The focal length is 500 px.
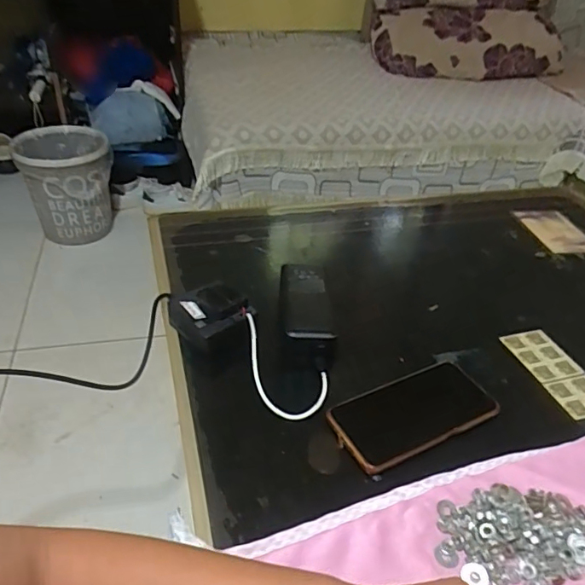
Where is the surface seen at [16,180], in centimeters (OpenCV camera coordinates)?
(-80.4, -32.6, 146.2)

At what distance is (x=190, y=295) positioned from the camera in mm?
554

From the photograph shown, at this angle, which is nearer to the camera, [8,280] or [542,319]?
[542,319]

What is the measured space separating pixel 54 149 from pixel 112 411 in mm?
716

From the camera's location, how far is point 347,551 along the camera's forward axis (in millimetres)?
379

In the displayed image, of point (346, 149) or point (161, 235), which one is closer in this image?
point (161, 235)

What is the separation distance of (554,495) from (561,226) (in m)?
0.527

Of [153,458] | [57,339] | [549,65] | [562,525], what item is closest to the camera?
[562,525]

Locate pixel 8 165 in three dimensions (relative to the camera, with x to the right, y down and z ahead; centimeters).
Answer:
(-81.9, -36.4, 144.5)

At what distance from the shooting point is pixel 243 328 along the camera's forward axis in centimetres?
54.5

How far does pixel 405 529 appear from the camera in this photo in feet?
1.304

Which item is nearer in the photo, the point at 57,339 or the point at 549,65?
the point at 57,339

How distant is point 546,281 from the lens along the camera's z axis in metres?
0.695

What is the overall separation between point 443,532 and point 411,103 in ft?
4.292

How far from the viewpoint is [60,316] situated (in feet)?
3.829

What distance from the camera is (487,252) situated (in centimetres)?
73.7

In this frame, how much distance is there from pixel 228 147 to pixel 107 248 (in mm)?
448

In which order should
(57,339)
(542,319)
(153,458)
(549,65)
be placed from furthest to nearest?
1. (549,65)
2. (57,339)
3. (153,458)
4. (542,319)

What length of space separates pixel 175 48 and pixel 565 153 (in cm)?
114.1

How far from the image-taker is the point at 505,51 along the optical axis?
1699mm

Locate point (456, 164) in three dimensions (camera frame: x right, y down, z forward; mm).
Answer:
(460, -359, 1432)

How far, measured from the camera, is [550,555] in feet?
1.264

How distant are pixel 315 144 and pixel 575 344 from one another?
836 millimetres
